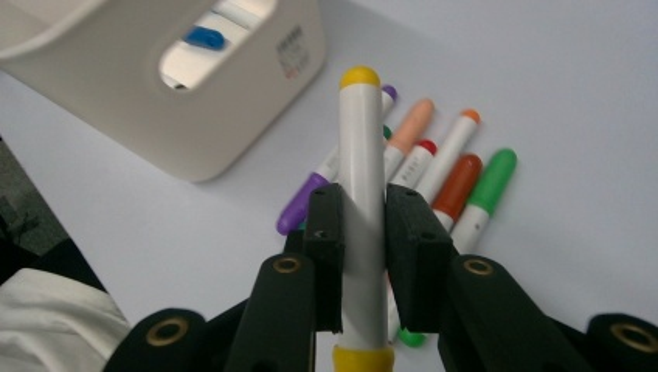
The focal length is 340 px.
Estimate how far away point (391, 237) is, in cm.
9.1
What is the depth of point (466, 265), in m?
0.069
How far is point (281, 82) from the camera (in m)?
0.247
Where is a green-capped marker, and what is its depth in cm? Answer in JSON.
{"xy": [498, 171], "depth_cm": 21.1}
